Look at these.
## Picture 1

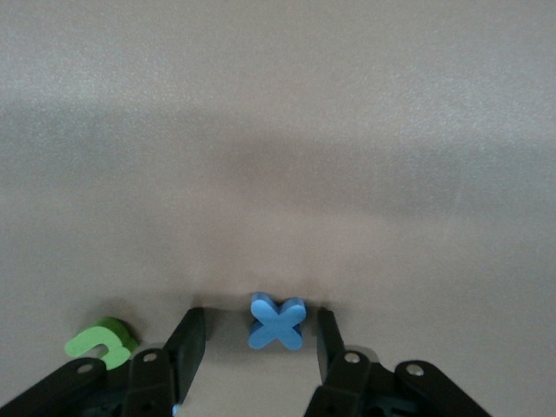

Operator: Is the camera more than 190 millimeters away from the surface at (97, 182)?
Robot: no
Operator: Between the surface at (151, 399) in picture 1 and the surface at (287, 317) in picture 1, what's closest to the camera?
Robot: the surface at (151, 399) in picture 1
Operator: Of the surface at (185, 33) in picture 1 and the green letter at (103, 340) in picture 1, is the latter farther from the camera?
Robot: yes
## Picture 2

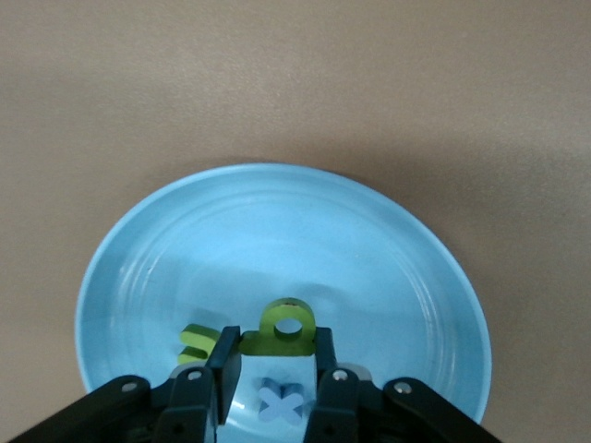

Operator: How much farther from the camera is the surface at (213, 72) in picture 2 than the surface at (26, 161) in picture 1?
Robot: 29 millimeters
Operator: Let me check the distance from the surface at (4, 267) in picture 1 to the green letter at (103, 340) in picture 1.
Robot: approx. 54 millimeters
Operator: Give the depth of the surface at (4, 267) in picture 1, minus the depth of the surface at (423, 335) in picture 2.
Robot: -34 millimeters
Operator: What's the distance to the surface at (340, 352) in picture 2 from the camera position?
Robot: approx. 190 millimeters
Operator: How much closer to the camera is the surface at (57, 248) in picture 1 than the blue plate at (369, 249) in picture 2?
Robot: 27 millimeters
